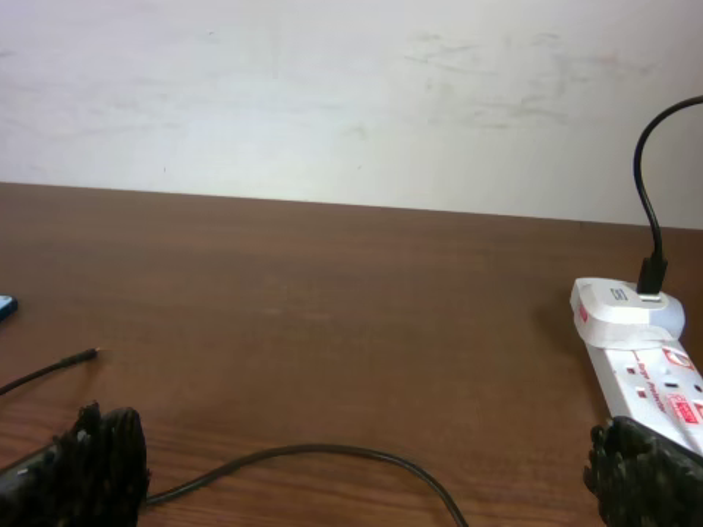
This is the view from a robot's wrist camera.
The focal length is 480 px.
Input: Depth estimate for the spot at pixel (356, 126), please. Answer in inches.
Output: 22.9 inches.
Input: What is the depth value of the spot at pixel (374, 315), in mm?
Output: 420 millimetres.
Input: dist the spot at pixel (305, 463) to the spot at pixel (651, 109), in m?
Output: 0.523 metres.
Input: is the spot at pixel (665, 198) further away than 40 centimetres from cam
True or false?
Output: True.
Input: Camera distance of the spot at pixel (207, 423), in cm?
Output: 31.6 centimetres.
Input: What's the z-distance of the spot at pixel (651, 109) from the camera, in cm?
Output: 51.6 centimetres.
